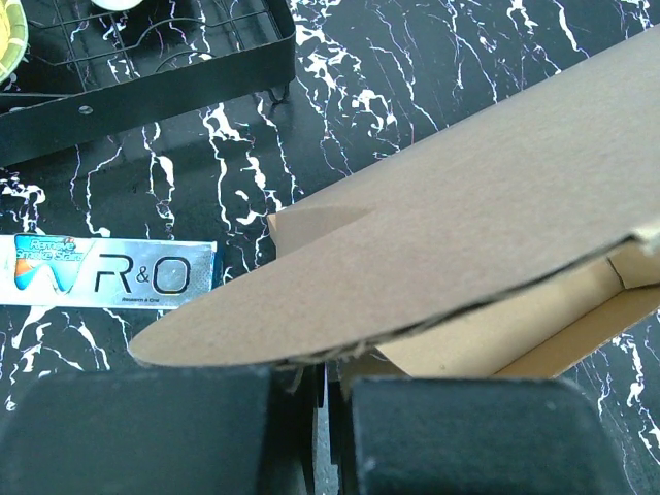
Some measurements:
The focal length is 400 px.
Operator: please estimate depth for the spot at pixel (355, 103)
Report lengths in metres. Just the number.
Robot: 0.35
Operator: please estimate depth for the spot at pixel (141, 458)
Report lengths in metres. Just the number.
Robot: 0.03
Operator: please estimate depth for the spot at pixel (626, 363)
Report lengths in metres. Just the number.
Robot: 0.33
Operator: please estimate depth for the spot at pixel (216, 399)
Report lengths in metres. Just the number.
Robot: 0.04
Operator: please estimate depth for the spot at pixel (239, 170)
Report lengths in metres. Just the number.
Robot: 0.33
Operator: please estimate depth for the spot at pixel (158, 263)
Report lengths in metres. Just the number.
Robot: 0.27
